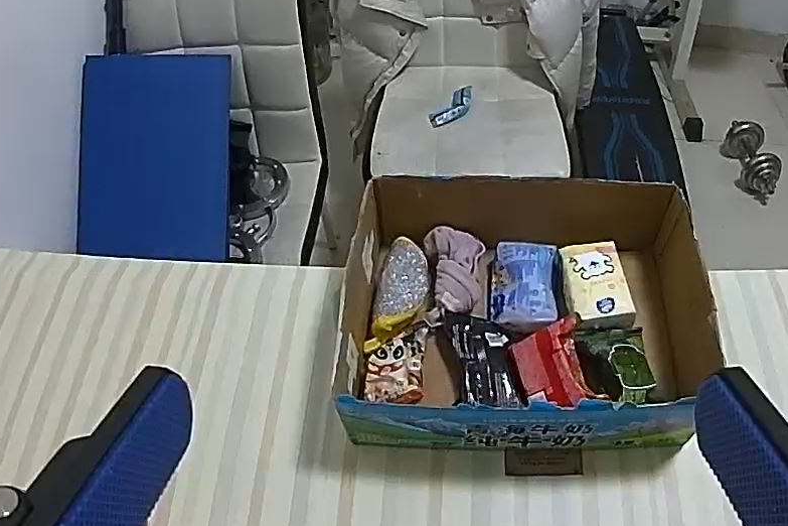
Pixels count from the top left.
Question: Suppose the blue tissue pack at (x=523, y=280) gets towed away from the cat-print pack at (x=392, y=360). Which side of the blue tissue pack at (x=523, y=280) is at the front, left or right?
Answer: Right.

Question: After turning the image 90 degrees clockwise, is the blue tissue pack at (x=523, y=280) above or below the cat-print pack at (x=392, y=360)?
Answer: Below.

